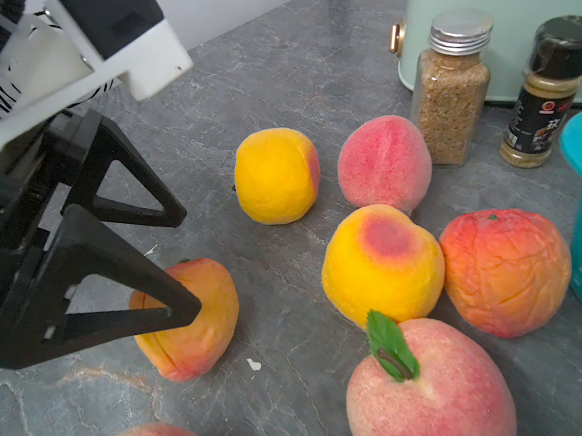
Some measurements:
Which direction, right or left, is a sideways-moving arm going if it passes over the ribbed metal lid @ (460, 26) before the yellow-orange peach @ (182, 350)?
[A] right [B] left
-> [B]
In a top-to-bottom list of what's in the photo, would the ribbed metal lid be placed after the yellow-orange peach?
[A] no [B] yes
-> [A]
After swapping the positions of the yellow-orange peach and the ribbed metal lid in an editor, which side of the yellow-orange peach is the ribbed metal lid on, left or right?
[A] left [B] right
-> [A]
